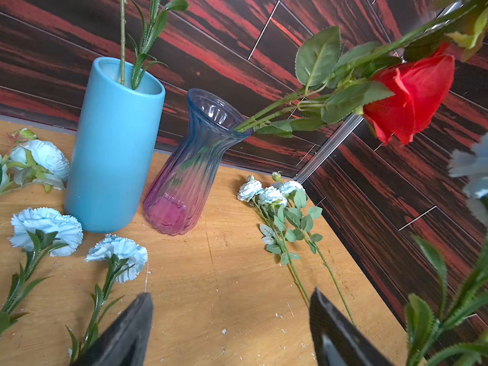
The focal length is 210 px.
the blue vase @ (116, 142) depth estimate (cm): 22.4
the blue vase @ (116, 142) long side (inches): 8.6
